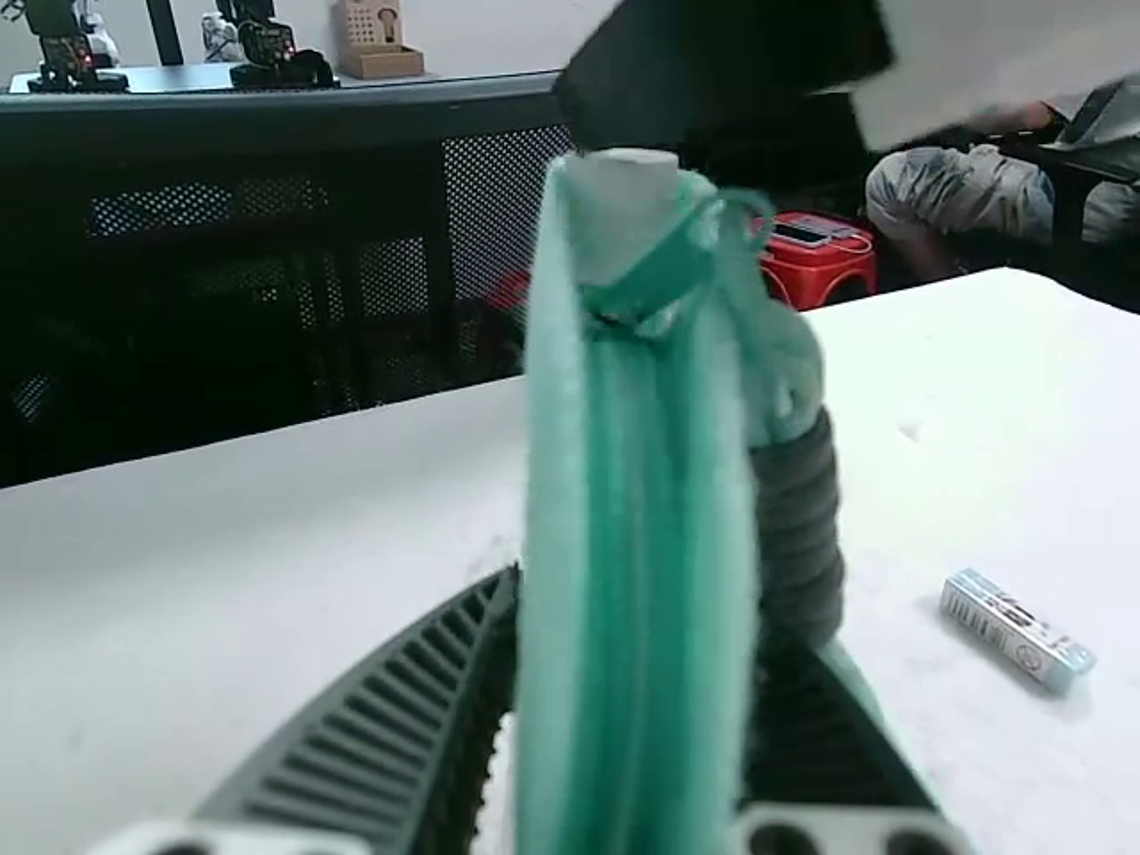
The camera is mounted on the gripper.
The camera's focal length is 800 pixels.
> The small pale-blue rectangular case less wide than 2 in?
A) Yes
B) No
A) Yes
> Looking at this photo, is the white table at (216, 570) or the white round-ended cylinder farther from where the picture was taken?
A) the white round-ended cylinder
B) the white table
B) the white table
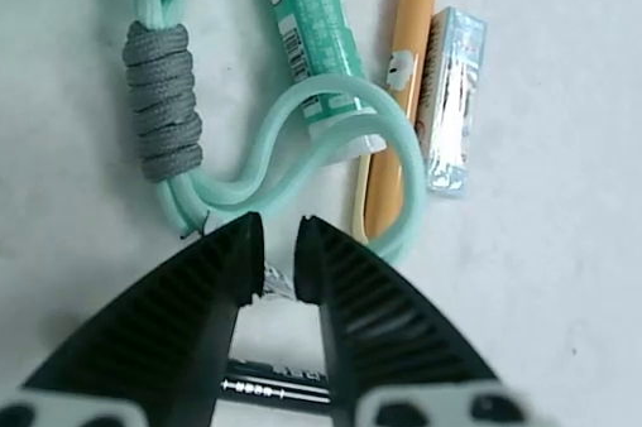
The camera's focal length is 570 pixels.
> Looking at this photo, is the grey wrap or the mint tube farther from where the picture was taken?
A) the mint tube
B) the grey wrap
A) the mint tube
